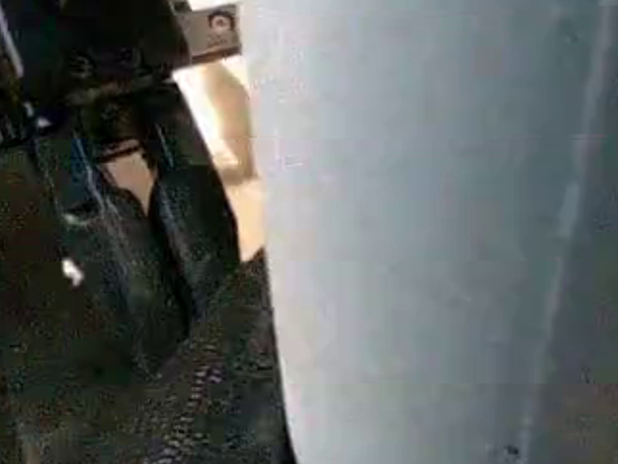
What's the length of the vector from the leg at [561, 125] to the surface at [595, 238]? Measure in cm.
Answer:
Looks like 0.8 cm.
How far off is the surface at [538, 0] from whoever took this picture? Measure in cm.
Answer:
I'd estimate 4.0 cm.
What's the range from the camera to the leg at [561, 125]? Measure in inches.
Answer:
Roughly 1.7 in.
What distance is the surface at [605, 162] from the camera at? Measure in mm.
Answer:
43 mm from the camera.
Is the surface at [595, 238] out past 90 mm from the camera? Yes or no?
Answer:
no
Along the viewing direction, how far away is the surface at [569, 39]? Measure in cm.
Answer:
4.0 cm, roughly.
